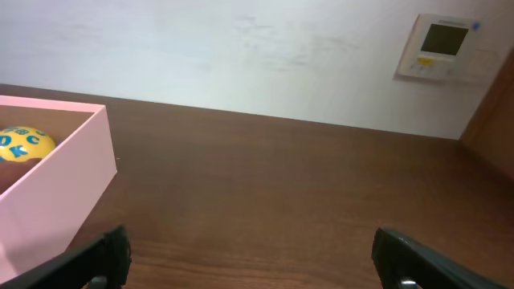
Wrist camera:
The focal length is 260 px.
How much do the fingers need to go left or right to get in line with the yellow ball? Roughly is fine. 26 cm to the left
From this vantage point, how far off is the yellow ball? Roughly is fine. 29 cm
